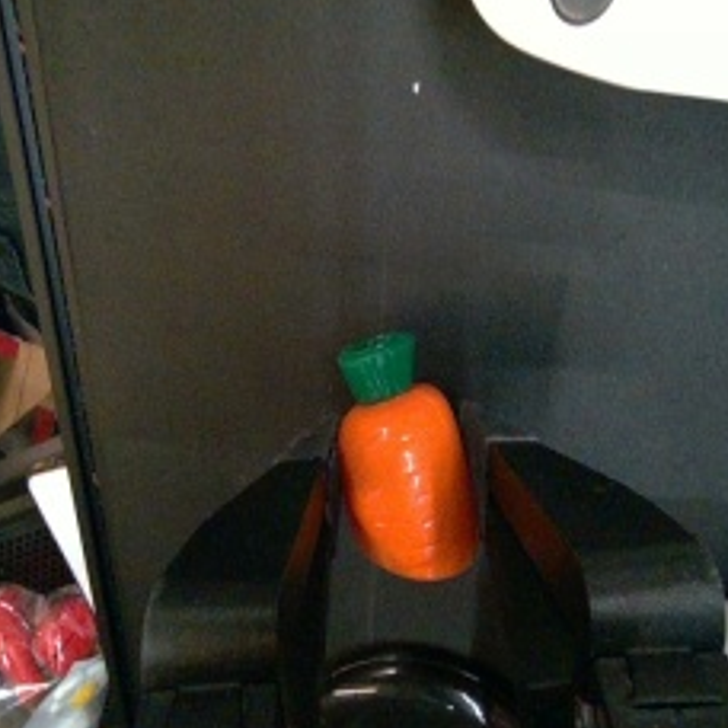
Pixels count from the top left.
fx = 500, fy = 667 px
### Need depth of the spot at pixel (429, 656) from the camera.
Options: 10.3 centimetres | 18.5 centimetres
18.5 centimetres

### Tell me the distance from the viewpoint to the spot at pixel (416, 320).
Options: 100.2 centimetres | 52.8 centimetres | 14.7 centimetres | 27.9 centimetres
14.7 centimetres

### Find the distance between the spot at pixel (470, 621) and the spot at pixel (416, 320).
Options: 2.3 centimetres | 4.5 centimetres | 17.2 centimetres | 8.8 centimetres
8.8 centimetres

